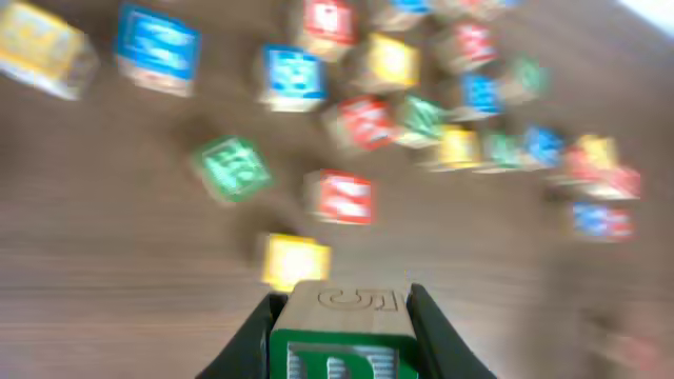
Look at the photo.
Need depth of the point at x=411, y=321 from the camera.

83 millimeters

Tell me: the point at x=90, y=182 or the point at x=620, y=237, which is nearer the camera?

the point at x=90, y=182

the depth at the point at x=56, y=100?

189 millimeters

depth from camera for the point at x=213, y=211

216 millimeters

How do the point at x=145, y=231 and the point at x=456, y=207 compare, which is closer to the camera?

the point at x=145, y=231

